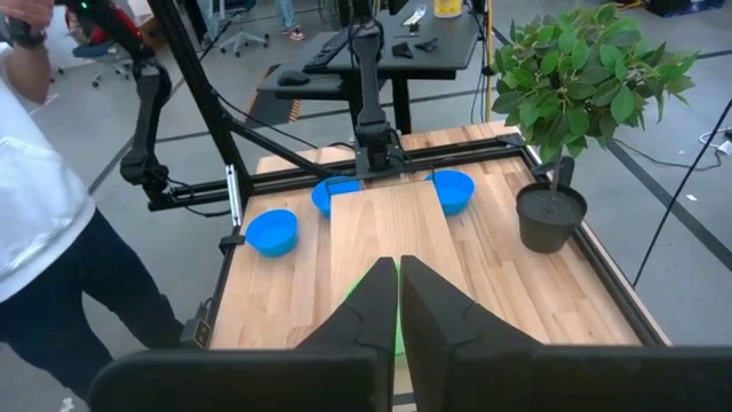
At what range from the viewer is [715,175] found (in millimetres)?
1929

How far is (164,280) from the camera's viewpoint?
193.1 cm

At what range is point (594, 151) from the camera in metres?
2.19

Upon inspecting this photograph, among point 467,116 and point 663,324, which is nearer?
point 663,324

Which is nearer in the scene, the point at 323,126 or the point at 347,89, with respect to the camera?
the point at 347,89

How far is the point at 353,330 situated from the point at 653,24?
14.952 feet

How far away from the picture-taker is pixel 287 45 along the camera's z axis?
4376 mm

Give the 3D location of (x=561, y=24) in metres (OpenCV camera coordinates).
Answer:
(0.257, -0.237, 0.473)

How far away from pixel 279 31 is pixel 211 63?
102.5cm

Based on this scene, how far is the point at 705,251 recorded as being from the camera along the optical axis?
1614mm

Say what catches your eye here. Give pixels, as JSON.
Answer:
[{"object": "white shirt", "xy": [33, 229]}]

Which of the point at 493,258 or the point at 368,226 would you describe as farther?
the point at 493,258

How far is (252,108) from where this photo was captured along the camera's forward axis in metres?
3.22

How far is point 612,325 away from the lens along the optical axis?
600 millimetres

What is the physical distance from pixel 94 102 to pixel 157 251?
2.94 m

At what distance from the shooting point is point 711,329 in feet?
4.49

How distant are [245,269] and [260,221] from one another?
115 millimetres

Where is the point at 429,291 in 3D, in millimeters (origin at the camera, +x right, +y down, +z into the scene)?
(15, 18, 81)
